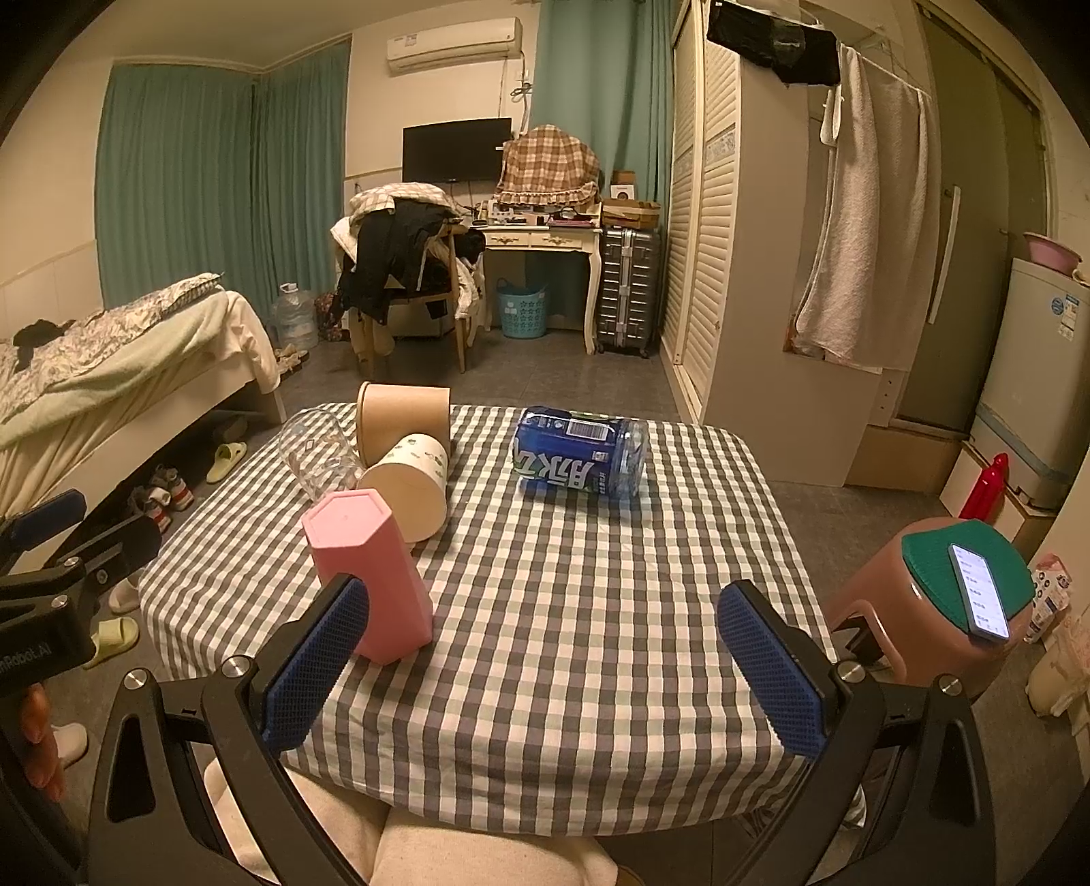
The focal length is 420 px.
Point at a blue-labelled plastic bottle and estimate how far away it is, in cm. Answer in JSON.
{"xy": [577, 450], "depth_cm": 34.2}
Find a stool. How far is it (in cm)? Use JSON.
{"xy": [891, 604], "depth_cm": 35.0}
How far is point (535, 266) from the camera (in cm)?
241.2
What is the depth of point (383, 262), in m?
1.388
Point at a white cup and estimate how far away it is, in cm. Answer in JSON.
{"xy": [410, 475], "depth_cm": 29.4}
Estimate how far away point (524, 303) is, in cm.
236.7
